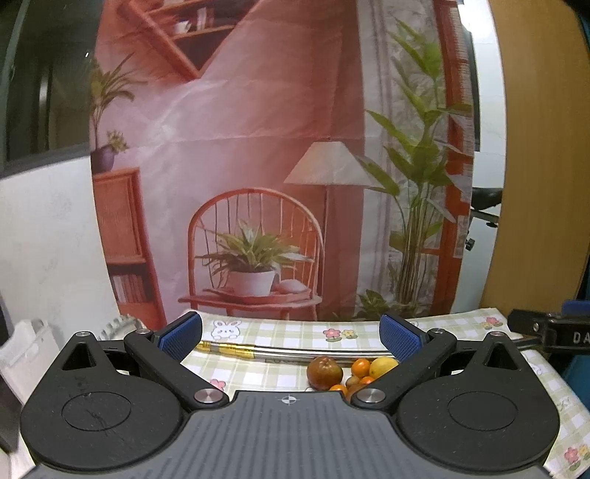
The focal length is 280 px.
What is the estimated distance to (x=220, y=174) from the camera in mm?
702

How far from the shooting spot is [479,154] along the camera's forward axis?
94.1cm

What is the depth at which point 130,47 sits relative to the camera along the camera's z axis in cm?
54.0

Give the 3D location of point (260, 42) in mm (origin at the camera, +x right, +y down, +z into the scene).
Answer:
(-83, -544, 577)

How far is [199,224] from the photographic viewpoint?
29.42 inches

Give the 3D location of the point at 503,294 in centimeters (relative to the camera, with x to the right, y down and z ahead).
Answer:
(60.3, 13.4, 60.0)

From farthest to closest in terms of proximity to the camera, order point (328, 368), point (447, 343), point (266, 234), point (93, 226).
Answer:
point (93, 226)
point (266, 234)
point (328, 368)
point (447, 343)

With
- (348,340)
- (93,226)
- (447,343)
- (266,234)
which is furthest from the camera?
(93,226)

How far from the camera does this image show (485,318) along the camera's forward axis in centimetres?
60.4

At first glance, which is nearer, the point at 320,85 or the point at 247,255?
the point at 320,85

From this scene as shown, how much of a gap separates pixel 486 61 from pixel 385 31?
0.715 m

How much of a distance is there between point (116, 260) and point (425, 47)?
116.8 centimetres

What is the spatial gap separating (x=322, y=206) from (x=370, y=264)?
0.232 metres

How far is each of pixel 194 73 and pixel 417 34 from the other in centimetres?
65.1

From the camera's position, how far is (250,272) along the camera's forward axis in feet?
2.634

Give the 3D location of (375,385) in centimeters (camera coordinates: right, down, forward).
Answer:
(2.2, 3.7, 6.4)

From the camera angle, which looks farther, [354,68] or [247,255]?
[247,255]

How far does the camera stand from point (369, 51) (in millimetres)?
588

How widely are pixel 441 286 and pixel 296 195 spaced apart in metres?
0.568

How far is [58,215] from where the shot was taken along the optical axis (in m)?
0.948

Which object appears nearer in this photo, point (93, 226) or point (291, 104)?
point (291, 104)

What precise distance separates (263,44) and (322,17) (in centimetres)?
18.7

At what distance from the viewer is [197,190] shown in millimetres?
714
